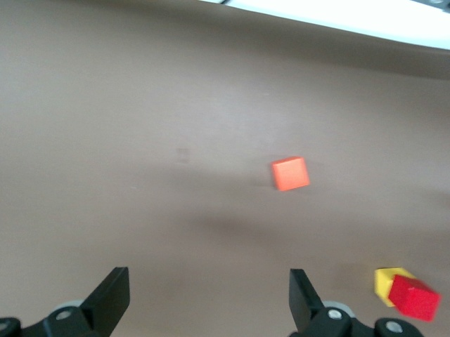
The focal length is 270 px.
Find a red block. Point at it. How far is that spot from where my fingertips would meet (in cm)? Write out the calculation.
Where the fingertips would meet: pixel (210, 274), depth ≈ 16.4 cm
Red block: pixel (411, 296), depth ≈ 43.5 cm
Forward = object depth − fingertip depth = 43.5 − 16.4 = 27.1 cm
Right of the fingertips ≈ 30.7 cm
Down from the fingertips ≈ 13.9 cm
Distance = √(forward² + right² + down²) = √(27.1² + 30.7² + 13.9²) = 43.2 cm
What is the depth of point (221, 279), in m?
0.542
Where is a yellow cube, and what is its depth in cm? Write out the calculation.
Pixel: (384, 275)
Edges: (378, 295), (399, 267)
Size in the image = √((399 − 378)² + (295 − 267)²) = 35 px
Actual size ≈ 6.9 cm
Distance from the camera = focal length × actual size ÷ size in the image = 270 × 6.9 ÷ 35 = 53.2 cm
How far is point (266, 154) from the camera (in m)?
0.516
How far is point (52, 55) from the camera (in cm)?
51.0
